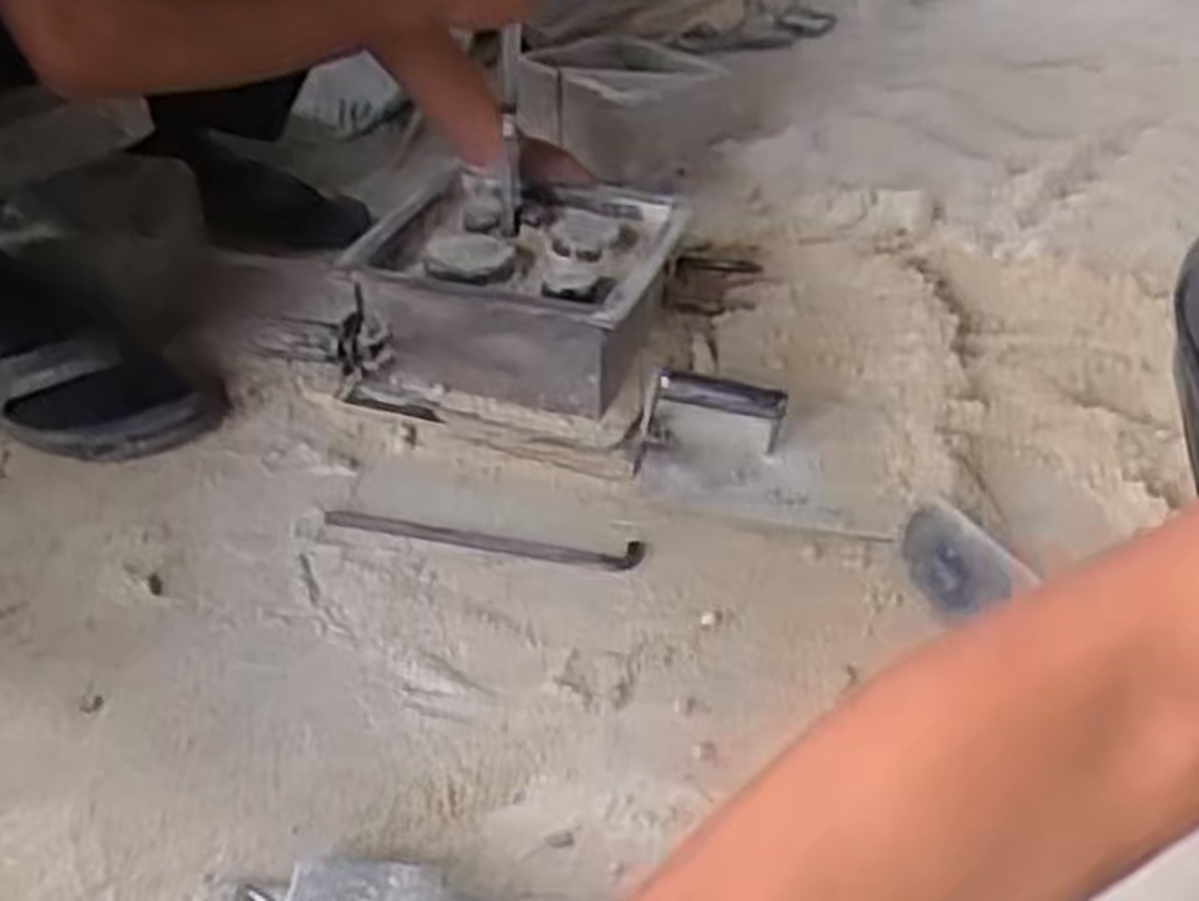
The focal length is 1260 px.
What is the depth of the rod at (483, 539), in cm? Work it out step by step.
Edge pixels: (329, 525), (644, 558)
Actual size ≈ 22.9 cm
Size in the image = √((644 − 329)² + (558 − 525)²) = 317 px
Distance from the camera = focal length × actual size / size in the image = 1260 × 22.9 / 317 = 91.0 cm
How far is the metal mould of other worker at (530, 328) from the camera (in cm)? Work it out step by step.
Edge pixels: (337, 260), (671, 260)
Actual size ≈ 27.9 cm
Size in the image = 671 − 337 = 334 px
Distance from the camera = focal length × actual size / size in the image = 1260 × 27.9 / 334 = 105.3 cm
